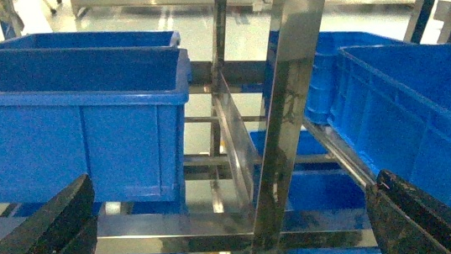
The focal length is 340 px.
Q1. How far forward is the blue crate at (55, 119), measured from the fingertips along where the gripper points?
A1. ~295 millimetres

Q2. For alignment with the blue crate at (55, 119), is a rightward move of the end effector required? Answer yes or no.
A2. No

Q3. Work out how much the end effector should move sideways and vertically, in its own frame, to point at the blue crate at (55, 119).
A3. Left: 202 millimetres, then down: 173 millimetres

